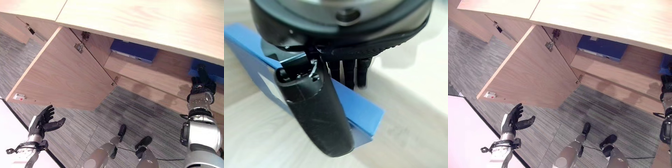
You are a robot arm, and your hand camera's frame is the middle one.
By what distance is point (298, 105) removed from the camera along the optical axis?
5.8cm

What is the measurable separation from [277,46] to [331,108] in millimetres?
45

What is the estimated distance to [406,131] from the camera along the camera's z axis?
162 millimetres

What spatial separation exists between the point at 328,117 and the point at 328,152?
0.040 meters

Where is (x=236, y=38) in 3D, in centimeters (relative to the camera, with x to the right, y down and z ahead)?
(-12.2, -6.1, 12.9)

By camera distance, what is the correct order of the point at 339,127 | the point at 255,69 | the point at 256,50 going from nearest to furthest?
the point at 339,127, the point at 256,50, the point at 255,69

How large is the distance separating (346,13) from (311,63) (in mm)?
29

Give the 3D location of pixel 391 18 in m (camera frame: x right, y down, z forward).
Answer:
(0.023, -0.028, 0.043)

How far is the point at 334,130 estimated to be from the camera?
7.3 centimetres

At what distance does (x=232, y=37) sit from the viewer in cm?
12.8

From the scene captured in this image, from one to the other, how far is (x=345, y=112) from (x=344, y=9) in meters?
0.073

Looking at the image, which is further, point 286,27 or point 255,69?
point 255,69

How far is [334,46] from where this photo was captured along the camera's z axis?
0.053 m

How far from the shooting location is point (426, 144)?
0.156 meters

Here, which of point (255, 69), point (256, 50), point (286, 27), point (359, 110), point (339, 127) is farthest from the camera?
point (255, 69)

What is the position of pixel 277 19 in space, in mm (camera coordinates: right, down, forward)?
(-23, -27, 41)

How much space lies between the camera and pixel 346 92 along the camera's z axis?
4.04 inches

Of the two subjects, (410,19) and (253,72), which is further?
(253,72)

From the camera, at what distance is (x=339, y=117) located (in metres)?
0.069

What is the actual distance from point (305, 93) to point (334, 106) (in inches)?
0.78

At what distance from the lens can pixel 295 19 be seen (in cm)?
4.1

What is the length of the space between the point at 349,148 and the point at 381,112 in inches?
1.62

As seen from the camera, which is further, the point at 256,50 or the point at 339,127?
the point at 256,50
